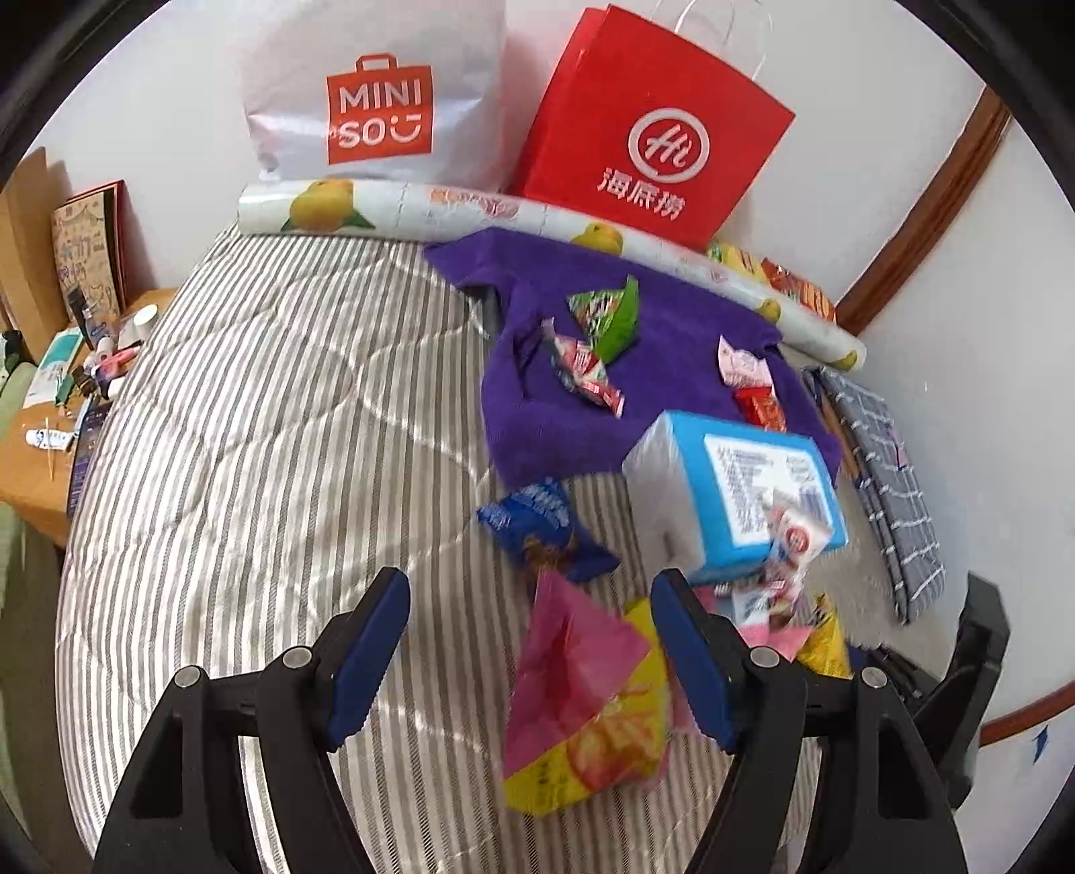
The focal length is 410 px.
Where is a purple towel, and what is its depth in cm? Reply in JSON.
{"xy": [557, 417], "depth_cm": 21.5}
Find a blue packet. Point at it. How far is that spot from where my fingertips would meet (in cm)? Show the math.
Where the fingertips would meet: at (529, 575), depth ~ 13.1 cm
Blue packet: at (537, 524), depth ~ 20.4 cm
Ahead = object depth - fingertip depth = 20.4 - 13.1 = 7.3 cm
Right of the fingertips ~ 0.4 cm
Down from the fingertips ~ -0.6 cm
Distance = sqrt(ahead**2 + right**2 + down**2) = sqrt(7.3**2 + 0.4**2 + (-0.6)**2) = 7.3 cm
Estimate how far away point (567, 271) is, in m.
0.337
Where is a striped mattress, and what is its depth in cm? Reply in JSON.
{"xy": [255, 430], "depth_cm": 19.2}
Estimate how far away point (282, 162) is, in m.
0.235
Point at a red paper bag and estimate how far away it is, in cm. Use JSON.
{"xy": [645, 128], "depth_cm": 27.7}
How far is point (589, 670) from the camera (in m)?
0.132
